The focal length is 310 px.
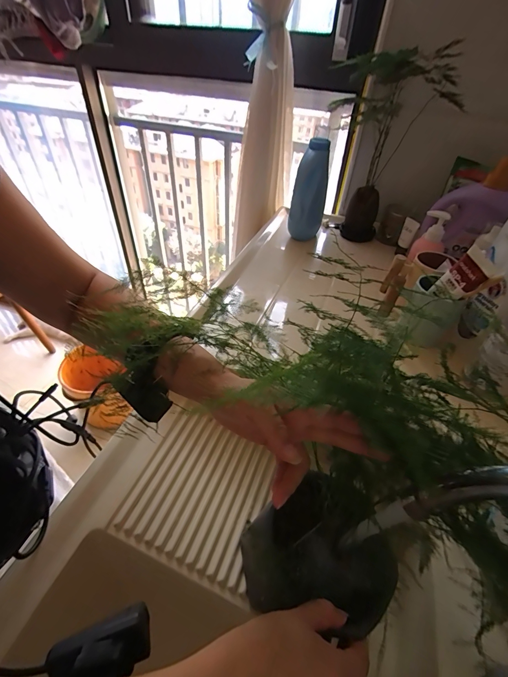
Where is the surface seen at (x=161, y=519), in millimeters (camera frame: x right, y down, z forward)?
(-120, 234, 403)

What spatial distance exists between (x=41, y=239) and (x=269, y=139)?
0.75 metres

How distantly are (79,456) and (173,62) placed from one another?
117.5cm

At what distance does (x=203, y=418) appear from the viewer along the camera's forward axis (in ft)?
1.63

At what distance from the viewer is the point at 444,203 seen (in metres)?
0.66

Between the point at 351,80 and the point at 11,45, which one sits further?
the point at 11,45

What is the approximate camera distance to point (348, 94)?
820 mm

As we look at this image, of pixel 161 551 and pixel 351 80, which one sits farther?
pixel 351 80

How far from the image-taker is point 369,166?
793 mm

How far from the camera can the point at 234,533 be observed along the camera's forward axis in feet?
1.36

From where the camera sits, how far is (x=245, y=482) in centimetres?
46.0

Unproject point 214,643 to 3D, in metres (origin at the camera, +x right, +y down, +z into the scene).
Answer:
(-0.030, 0.234, 0.238)

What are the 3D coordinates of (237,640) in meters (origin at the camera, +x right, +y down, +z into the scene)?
(-0.013, 0.234, 0.241)

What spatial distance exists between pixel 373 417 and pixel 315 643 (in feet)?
0.60

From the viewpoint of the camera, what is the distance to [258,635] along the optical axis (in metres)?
0.24

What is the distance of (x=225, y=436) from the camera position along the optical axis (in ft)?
1.62

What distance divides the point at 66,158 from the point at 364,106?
124.5cm

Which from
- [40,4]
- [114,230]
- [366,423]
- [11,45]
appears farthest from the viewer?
[114,230]

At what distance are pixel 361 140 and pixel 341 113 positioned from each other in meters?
0.09

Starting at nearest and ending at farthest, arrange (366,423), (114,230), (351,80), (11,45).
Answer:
(366,423) → (351,80) → (11,45) → (114,230)

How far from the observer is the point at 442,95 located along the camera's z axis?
0.64 m

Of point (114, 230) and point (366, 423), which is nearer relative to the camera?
point (366, 423)

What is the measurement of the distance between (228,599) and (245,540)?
63 mm
